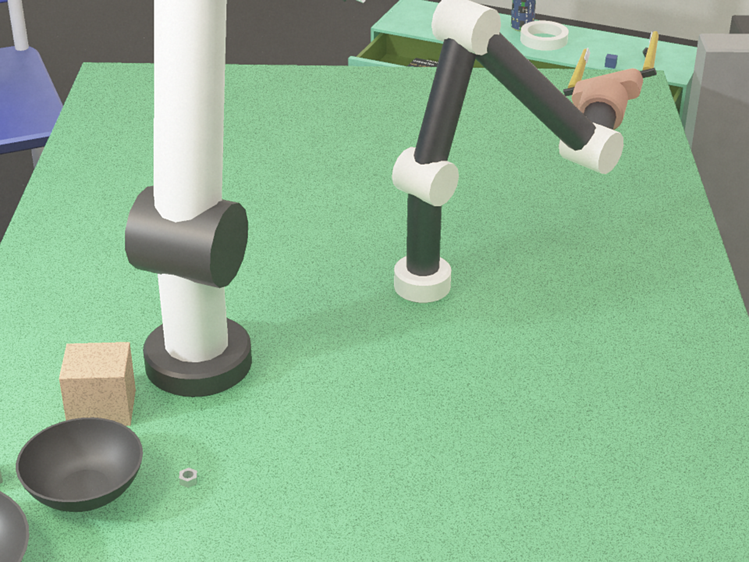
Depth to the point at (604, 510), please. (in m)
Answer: 1.49 m.
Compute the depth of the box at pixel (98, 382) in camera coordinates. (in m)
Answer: 1.56 m.
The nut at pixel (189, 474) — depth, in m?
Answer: 1.53 m.
